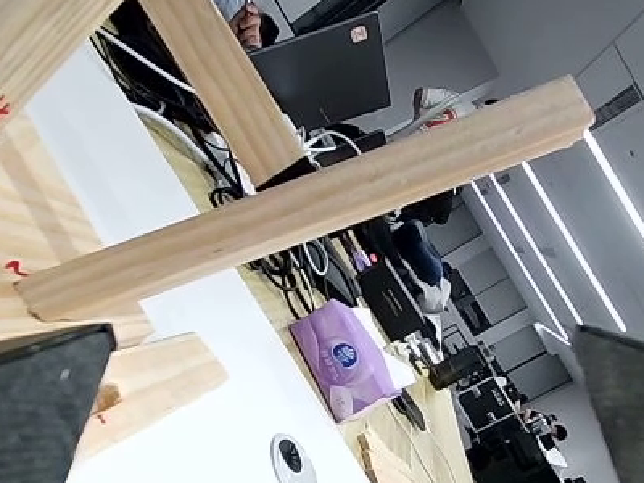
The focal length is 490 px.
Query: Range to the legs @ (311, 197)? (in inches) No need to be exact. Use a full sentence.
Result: The z-distance from the camera to the legs @ (311, 197) is 7 inches.
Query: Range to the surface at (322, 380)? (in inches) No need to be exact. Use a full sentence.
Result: The z-distance from the camera to the surface at (322, 380) is 19 inches.
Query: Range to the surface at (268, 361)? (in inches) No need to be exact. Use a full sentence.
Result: The z-distance from the camera to the surface at (268, 361) is 16 inches.
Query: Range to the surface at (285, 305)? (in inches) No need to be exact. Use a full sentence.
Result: The z-distance from the camera to the surface at (285, 305) is 22 inches.
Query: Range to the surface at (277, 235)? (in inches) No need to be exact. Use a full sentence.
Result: The z-distance from the camera to the surface at (277, 235) is 7 inches.
